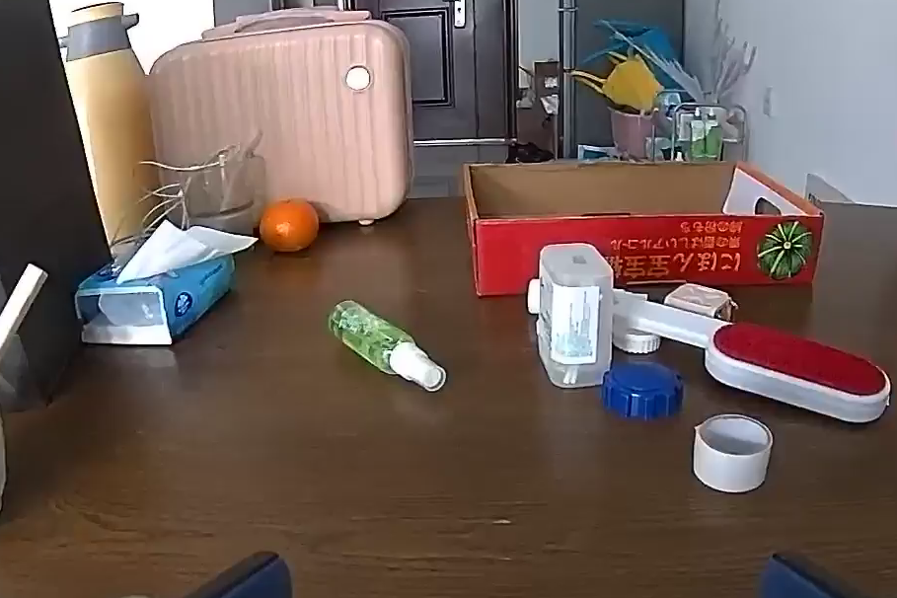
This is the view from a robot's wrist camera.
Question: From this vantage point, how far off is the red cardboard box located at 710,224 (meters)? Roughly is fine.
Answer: approximately 0.64 m

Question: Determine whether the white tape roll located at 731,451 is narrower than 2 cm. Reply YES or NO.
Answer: NO

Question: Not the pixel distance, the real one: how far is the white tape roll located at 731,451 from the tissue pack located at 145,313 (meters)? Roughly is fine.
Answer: approximately 0.47 m

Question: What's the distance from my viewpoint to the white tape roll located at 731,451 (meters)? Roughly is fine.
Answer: approximately 0.43 m

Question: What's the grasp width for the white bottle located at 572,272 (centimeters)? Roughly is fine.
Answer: approximately 5 cm

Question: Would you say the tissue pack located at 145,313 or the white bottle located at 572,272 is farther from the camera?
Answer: the tissue pack

